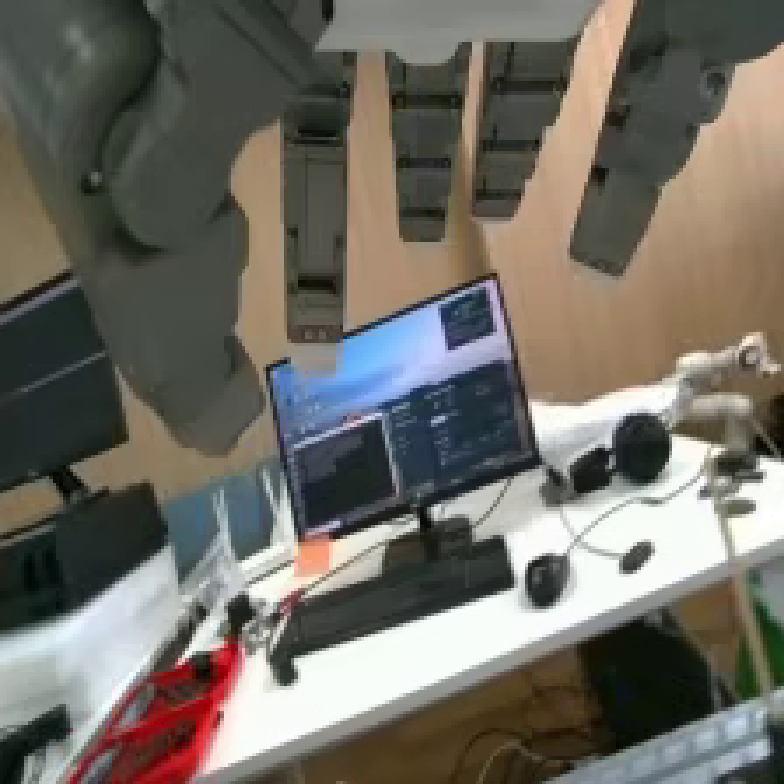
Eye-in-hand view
> How long does the monitor at (425, 404) measure from end to end?
~52.4 centimetres
> the depth at the keyboard at (404, 593)?
~86.0 centimetres
> Please tell me whether the mouse at (547, 575) or the monitor at (425, 404) is farther from the camera.
The monitor
